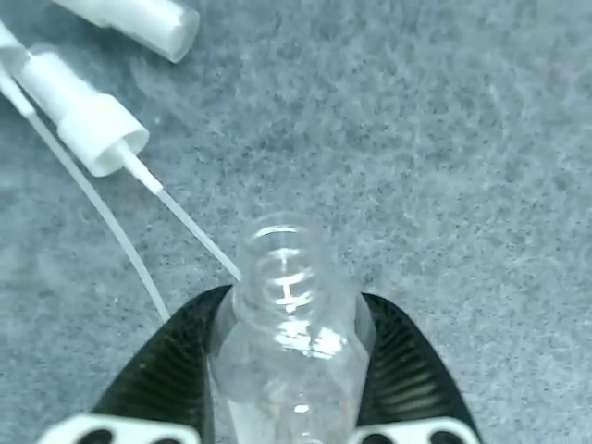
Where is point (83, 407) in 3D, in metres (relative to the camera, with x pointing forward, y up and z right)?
(0.178, -0.079, -0.095)

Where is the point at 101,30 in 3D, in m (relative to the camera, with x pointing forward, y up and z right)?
(0.141, 0.065, -0.069)

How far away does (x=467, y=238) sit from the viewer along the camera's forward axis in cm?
16.8

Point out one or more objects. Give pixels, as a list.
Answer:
- uncapped bottle (281,259)

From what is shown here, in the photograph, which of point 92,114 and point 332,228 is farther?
point 332,228

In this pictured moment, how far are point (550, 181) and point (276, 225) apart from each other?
10.9cm

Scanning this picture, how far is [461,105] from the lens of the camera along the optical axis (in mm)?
154

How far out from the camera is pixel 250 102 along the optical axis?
0.149 metres

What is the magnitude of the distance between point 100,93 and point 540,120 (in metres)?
0.156

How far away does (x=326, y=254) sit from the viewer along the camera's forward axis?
0.166m

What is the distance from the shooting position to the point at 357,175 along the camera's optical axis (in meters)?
0.159

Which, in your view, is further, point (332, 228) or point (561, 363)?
point (561, 363)

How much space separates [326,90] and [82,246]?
4.28 inches

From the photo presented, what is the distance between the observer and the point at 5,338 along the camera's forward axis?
168 millimetres

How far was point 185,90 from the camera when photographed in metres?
0.147

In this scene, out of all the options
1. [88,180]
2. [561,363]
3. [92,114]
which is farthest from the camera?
[561,363]

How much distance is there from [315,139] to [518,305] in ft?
0.367

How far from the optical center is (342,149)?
15.6 cm
